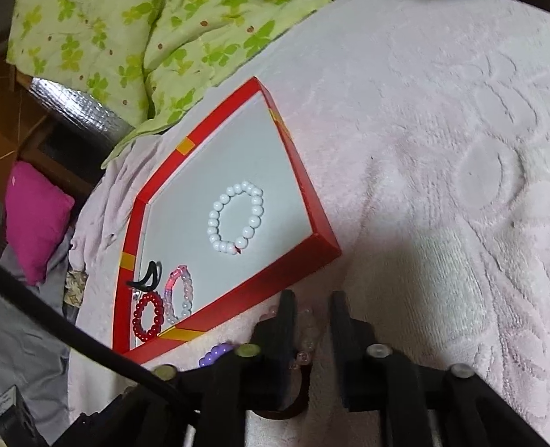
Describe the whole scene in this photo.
A shallow box with red and yellow edges sits on a pale textured bedspread, with several beaded bracelets in it. More bead pieces lie on the bedspread near the dark gripper. Green patterned fabric and a bright pink cushion are visible in the background.
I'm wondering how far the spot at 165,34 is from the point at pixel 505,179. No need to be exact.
Measured in 3D, the distance from the point at pixel 505,179 to the spot at 165,34 is 35 in.
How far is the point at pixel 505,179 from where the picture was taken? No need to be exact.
Along the camera's viewing axis, the point at pixel 505,179 is 4 in out.
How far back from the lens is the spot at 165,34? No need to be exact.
The z-distance from the camera to the spot at 165,34 is 25 in.
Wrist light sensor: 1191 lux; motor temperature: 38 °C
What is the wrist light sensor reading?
1191 lux
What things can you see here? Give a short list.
Box, beaded bracelets, bedspread, green patterned fabric, pink cushion, gripper
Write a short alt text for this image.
A robot gripper beside a red-edged box of beaded bracelets on a pale bedspread.
